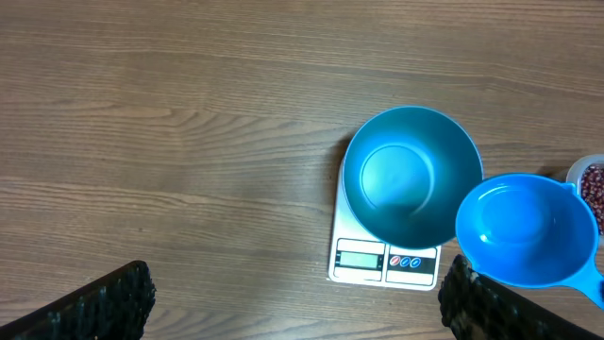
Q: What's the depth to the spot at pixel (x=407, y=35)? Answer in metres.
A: 0.481m
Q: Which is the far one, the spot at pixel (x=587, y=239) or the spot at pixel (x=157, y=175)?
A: the spot at pixel (x=157, y=175)
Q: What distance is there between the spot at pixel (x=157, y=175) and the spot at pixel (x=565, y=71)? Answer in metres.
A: 0.656m
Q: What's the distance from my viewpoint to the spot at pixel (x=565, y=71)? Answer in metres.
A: 0.489m
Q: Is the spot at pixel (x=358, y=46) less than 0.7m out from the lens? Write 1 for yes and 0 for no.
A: 1
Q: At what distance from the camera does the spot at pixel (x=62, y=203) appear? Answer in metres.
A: 0.429m
